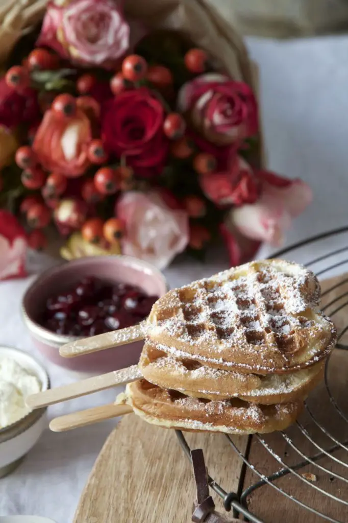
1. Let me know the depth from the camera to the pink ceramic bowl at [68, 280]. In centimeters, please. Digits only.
63
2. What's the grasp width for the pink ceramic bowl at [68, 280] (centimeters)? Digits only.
10
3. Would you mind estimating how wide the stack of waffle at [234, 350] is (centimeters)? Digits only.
11
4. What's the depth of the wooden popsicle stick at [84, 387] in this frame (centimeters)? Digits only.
46
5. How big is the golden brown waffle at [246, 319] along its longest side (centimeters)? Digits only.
10
